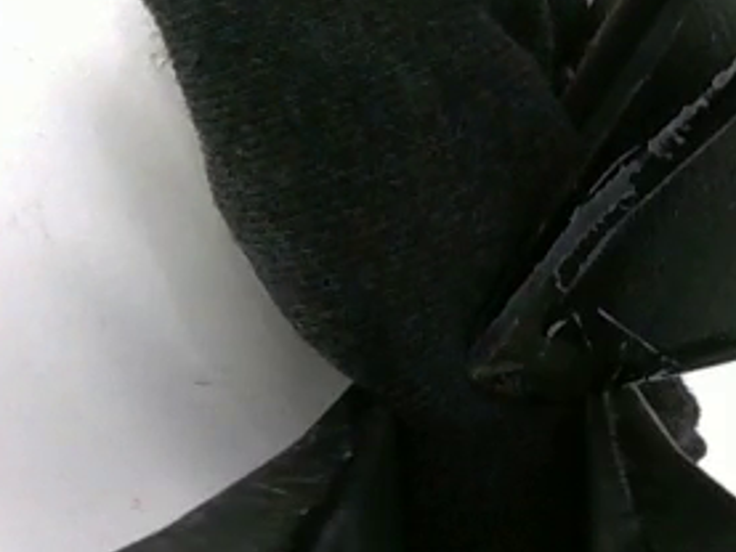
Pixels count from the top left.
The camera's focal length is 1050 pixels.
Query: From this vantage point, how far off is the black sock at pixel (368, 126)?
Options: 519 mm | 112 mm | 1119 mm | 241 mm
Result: 112 mm
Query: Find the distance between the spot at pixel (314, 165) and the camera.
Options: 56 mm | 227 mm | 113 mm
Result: 113 mm
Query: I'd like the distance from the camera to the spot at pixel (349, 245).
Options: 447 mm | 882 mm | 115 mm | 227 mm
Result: 115 mm
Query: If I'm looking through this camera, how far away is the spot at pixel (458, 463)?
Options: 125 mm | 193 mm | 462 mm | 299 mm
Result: 125 mm
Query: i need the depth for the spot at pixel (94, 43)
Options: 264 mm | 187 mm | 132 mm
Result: 132 mm
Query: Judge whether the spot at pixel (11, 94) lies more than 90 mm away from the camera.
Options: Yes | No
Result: Yes
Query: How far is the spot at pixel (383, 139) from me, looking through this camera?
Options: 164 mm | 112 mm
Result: 112 mm
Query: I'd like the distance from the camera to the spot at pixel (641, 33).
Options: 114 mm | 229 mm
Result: 114 mm
